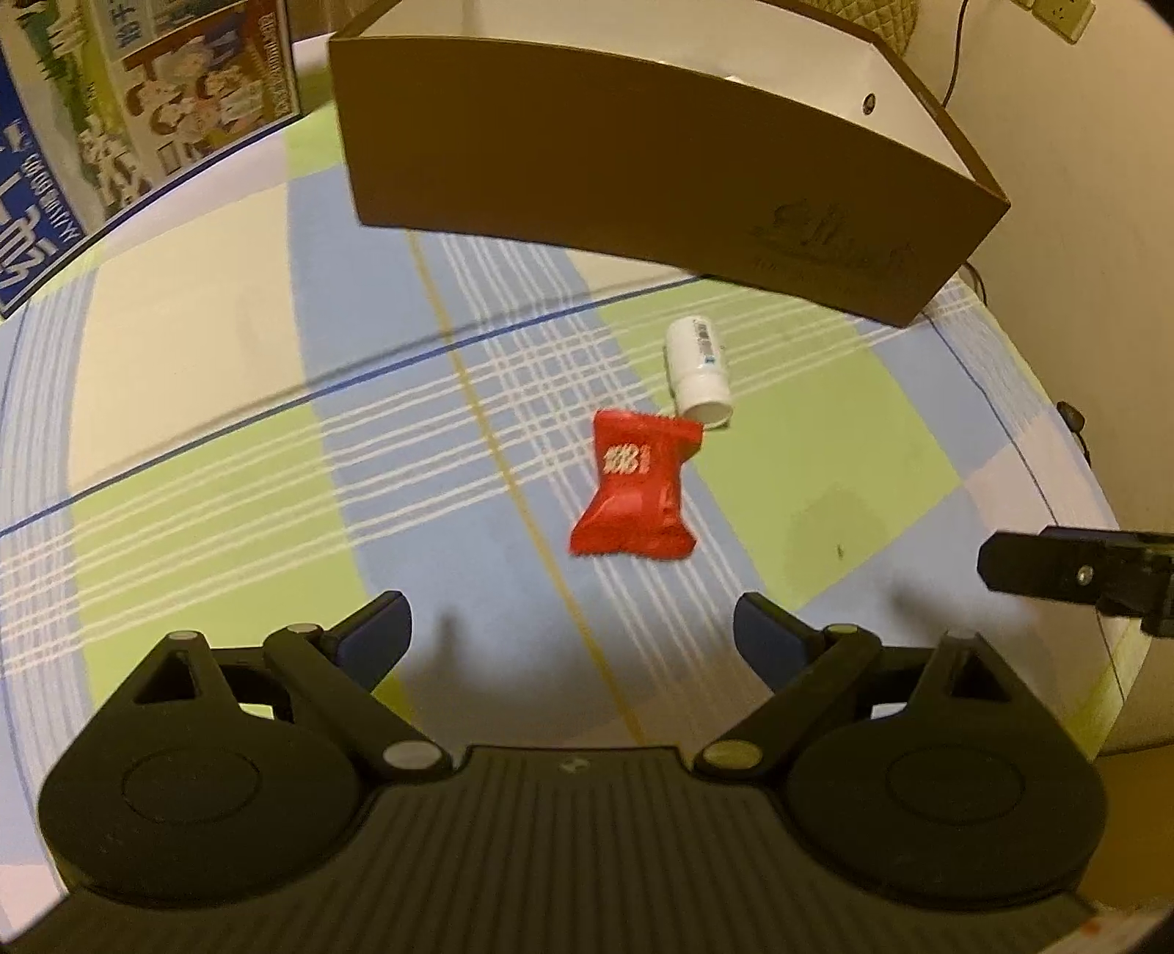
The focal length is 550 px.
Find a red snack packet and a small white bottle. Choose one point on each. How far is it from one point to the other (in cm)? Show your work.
Red snack packet: at (637, 489), depth: about 21.5 cm
Small white bottle: at (699, 360), depth: about 23.4 cm
Offset across the image: about 6.4 cm
Depth offset = 23.4 - 21.5 = 1.9 cm
Straight-line distance = sqrt(offset across the image^2 + depth offset^2) = sqrt(6.4^2 + 1.9^2) = 6.7 cm
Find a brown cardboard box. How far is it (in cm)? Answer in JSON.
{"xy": [661, 169], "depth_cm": 22.4}
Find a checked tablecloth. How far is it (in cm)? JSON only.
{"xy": [221, 412], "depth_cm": 21.9}
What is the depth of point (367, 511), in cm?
21.4
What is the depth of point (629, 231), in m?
0.264
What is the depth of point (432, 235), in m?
0.275
